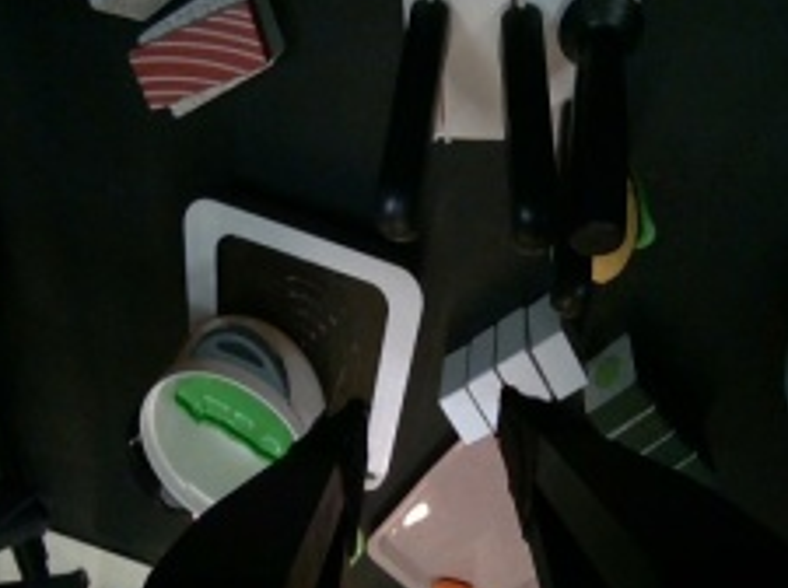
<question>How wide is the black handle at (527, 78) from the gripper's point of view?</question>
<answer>approximately 1.1 cm</answer>
